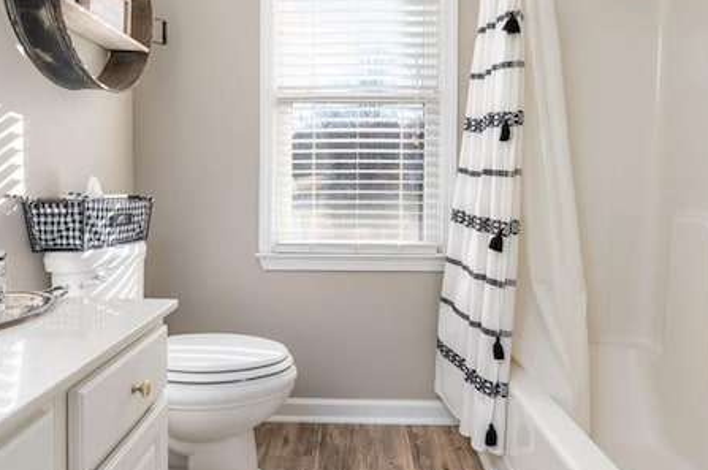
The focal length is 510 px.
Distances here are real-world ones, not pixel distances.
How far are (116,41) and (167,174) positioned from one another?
0.60 m

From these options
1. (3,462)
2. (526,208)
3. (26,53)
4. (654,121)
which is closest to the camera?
(3,462)

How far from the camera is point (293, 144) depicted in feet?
7.10

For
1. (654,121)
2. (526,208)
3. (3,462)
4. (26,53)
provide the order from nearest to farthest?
(3,462) → (26,53) → (526,208) → (654,121)

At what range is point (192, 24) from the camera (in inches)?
82.7

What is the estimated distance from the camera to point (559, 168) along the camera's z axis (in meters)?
1.71

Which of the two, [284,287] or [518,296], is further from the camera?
[284,287]

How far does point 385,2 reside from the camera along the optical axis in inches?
82.0

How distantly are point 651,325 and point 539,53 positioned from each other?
3.96ft

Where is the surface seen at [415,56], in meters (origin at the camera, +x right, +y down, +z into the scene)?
(0.26, -0.76, 2.11)

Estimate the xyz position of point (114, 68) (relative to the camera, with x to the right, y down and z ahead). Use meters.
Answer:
(-0.89, -0.62, 1.85)

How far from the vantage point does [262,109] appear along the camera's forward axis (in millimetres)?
2125

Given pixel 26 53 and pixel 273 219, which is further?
pixel 273 219

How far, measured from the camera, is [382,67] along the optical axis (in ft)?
6.93

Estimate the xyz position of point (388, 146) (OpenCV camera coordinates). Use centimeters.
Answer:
(15, -38, 215)

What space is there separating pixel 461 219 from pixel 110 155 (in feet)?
4.52

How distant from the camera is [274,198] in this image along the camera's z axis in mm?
2177

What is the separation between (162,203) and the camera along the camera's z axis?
7.18 ft

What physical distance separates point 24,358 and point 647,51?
2.32 m

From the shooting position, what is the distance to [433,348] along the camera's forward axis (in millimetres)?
2245

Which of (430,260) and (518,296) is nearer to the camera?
(518,296)

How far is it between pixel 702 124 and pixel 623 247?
0.56 meters

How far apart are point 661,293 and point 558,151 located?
2.77 feet
